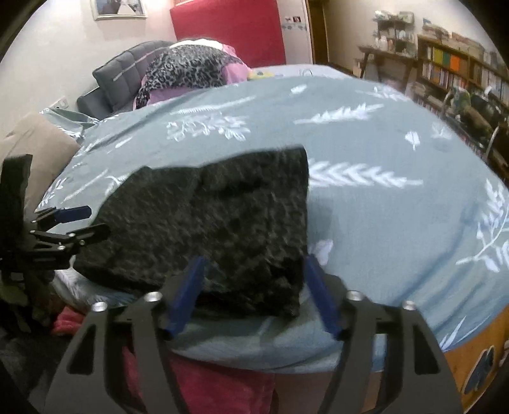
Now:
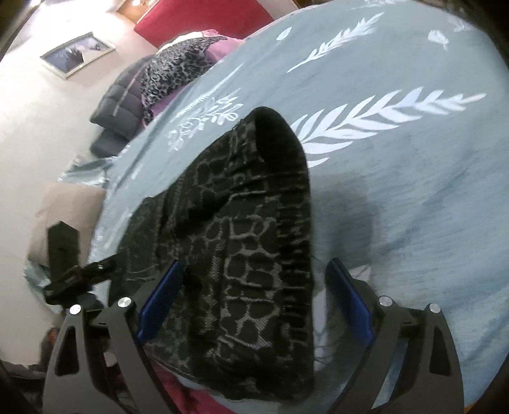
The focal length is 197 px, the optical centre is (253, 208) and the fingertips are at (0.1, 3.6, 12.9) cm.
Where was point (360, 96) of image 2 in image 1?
[341, 159]
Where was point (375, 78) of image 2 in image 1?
[354, 152]
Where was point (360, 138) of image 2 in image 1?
[333, 185]
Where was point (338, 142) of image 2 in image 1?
[320, 182]
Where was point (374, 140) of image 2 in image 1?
[342, 188]
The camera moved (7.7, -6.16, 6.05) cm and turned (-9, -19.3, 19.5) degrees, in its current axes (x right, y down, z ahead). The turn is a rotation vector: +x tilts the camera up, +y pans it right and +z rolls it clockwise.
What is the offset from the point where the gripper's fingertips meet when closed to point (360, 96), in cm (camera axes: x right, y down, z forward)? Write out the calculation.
Same point in image 1: (341, 159)
Lens distortion: too large to triangulate
Depth ≈ 16.2 cm
Right of the camera ≈ 11.5 cm
Down from the camera ≈ -12.0 cm
From the fingertips = (right, down, depth) - fingertips = (11.5, -12.0, 16.2) - (0.1, 3.6, 12.9) = (11.4, -15.6, 3.3) cm
Is that point where the fingertips would close? no
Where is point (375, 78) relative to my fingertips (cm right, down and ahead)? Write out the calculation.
Same point in image 1: (354, 152)
Lens distortion: too large to triangulate
Depth ≈ 15.8 cm
Right of the camera ≈ 14.3 cm
Down from the camera ≈ -15.3 cm
From the fingertips = (right, down, depth) - fingertips = (14.3, -15.3, 15.8) - (0.1, 3.6, 12.9) = (14.2, -18.9, 2.9) cm
Is that point where the fingertips would close? no
